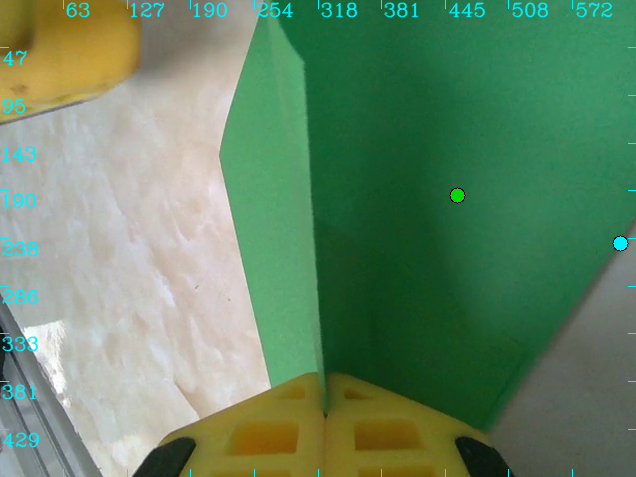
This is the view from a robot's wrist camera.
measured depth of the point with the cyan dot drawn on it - 6.4 centimeters
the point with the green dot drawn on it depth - 7.9 centimeters
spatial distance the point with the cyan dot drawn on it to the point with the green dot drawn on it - 2.8 centimeters
